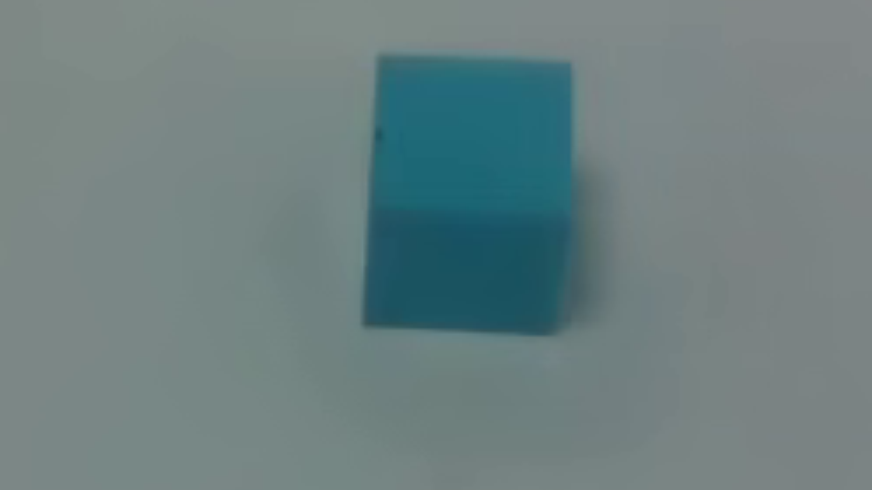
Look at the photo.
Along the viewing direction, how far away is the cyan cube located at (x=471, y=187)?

16.3 inches

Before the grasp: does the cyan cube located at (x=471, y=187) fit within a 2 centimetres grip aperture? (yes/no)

no

